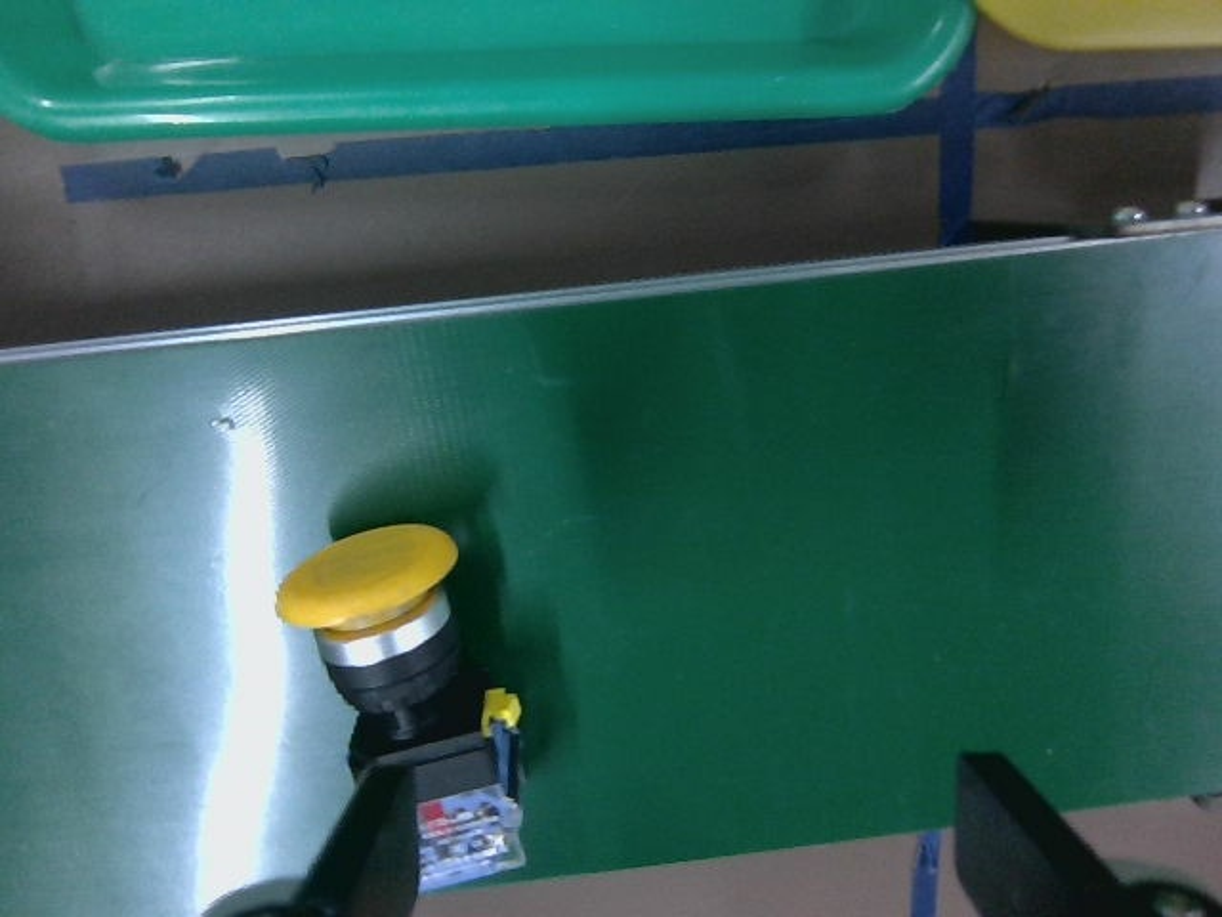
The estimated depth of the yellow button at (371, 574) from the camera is 18.5 cm.
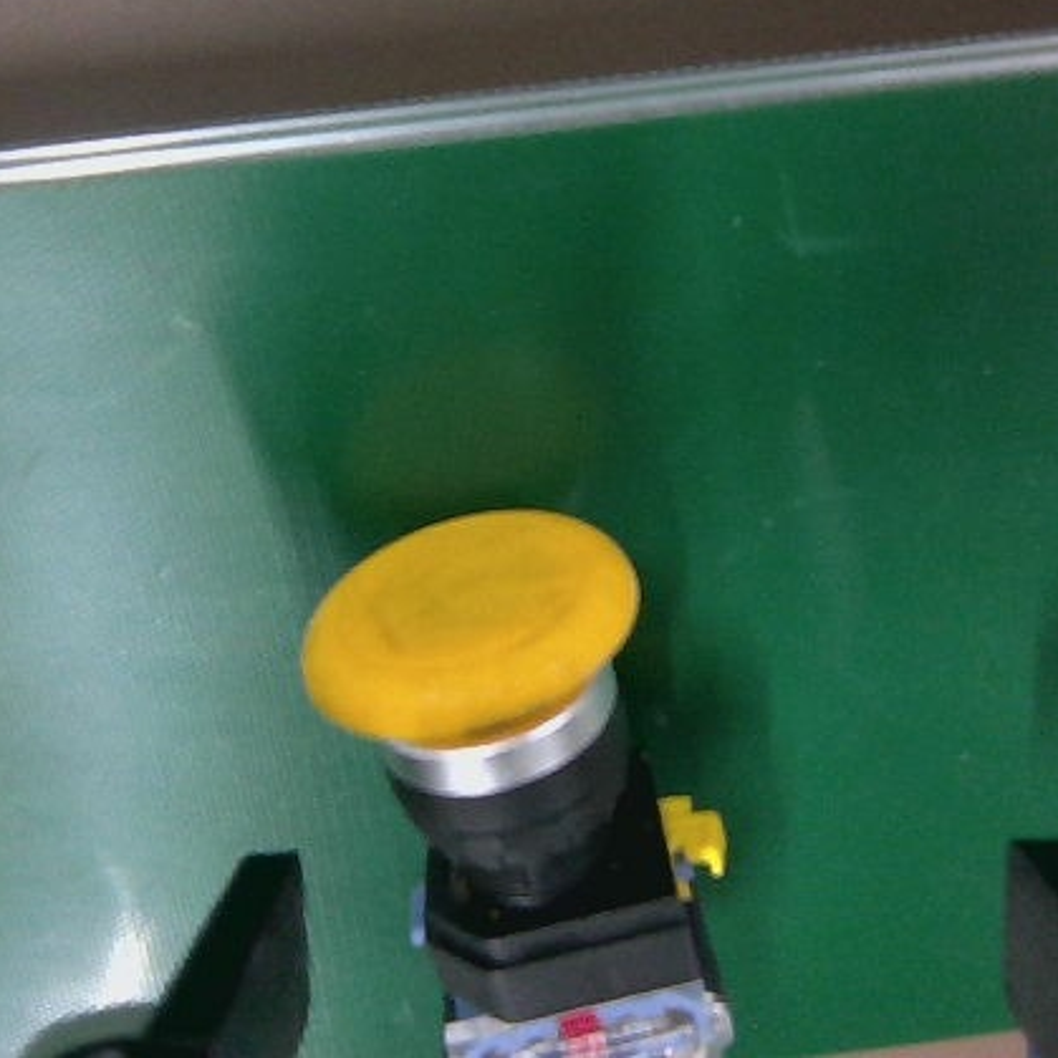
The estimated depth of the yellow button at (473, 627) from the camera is 13.0 cm.
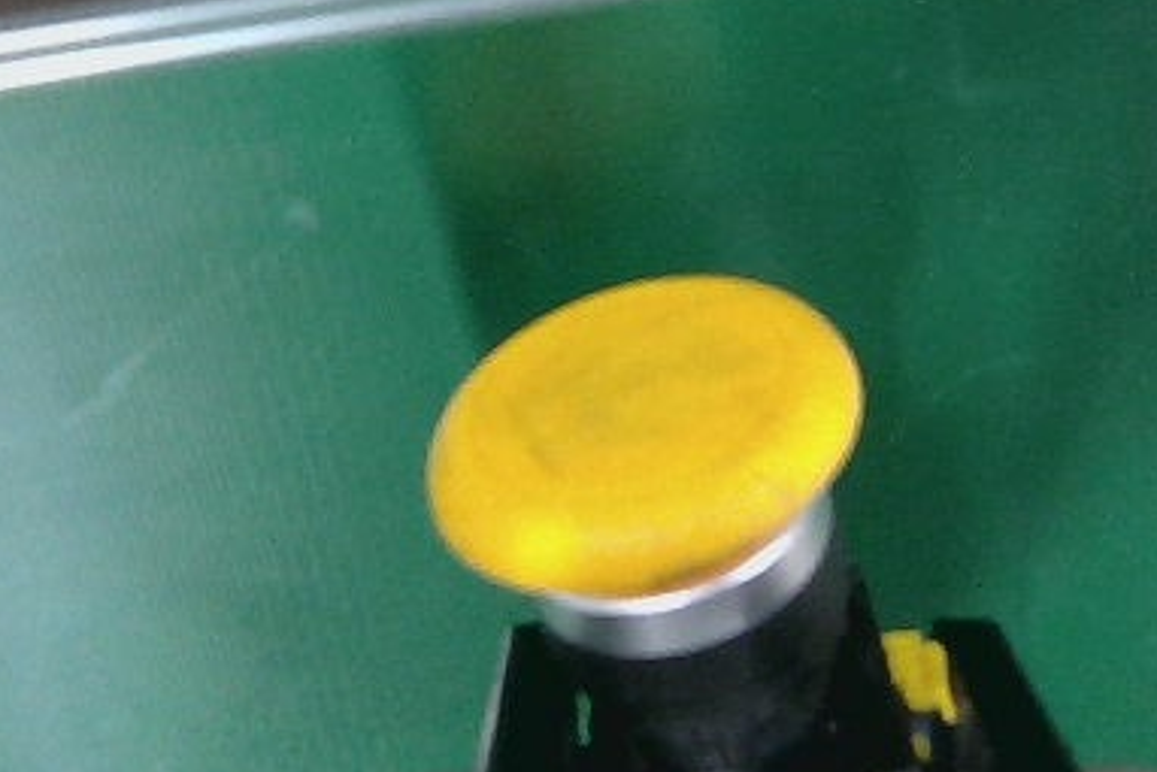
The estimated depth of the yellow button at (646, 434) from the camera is 13.6 cm.
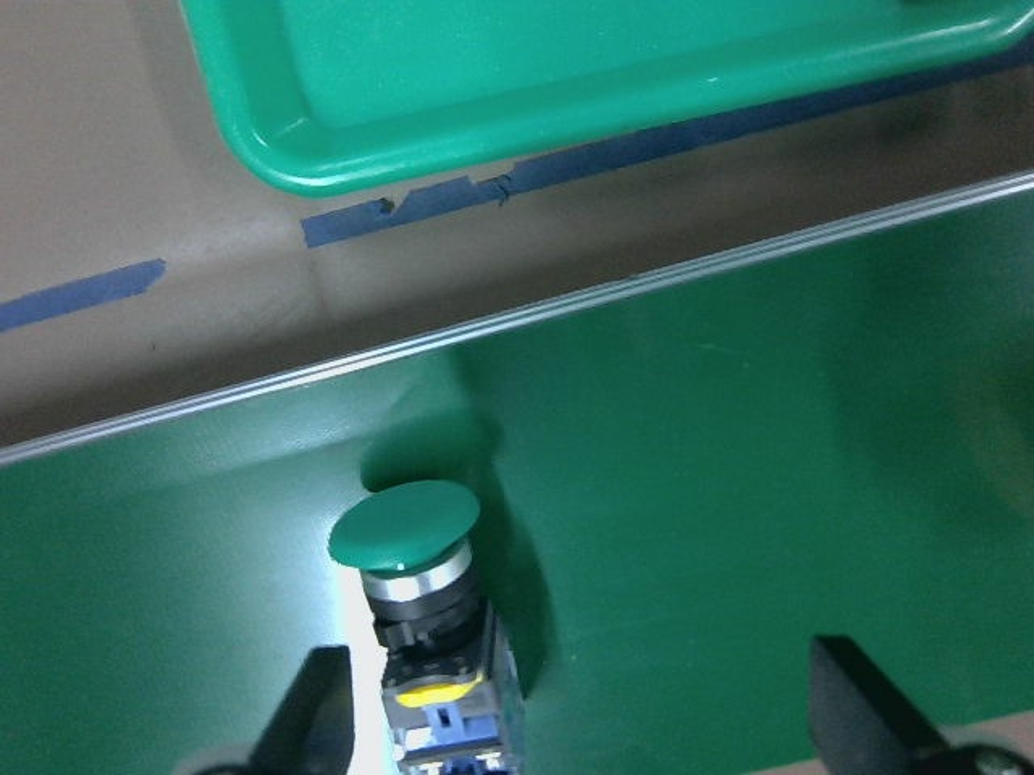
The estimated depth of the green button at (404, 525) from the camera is 18.4 cm.
